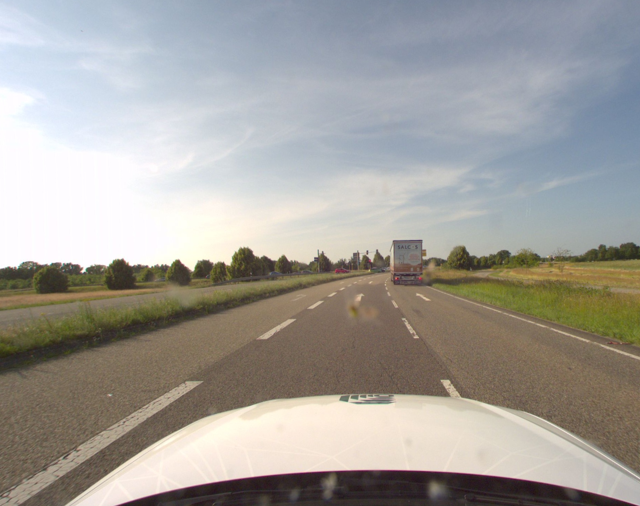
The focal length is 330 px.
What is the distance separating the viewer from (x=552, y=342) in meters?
6.10

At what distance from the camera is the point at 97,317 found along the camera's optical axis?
30.5 feet

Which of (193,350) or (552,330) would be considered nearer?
(193,350)

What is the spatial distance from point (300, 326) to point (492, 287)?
1414cm

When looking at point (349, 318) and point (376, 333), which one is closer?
point (376, 333)

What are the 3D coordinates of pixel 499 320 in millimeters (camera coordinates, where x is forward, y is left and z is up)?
(8961, -5195, -1921)

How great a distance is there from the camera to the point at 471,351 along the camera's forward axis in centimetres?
570

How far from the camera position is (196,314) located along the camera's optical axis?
40.1 feet

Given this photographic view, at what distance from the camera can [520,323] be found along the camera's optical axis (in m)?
8.34

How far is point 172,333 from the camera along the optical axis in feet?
29.2

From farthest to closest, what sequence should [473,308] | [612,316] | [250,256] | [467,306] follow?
[250,256]
[467,306]
[473,308]
[612,316]

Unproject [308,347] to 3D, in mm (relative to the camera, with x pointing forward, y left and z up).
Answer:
(6637, 196, -1860)

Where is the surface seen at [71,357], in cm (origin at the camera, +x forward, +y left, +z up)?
(678, 456, -194)

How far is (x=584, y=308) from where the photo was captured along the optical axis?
10.4m

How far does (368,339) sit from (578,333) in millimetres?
4877

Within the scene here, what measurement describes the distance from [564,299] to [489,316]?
519 cm

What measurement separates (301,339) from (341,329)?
4.50 feet

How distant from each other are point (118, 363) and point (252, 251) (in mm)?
49440

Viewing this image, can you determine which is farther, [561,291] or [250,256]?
[250,256]

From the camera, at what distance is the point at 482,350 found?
576cm

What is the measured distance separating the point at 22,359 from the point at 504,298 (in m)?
16.2

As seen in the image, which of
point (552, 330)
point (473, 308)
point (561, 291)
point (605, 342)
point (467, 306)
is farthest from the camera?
point (561, 291)

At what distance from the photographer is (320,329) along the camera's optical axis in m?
8.63
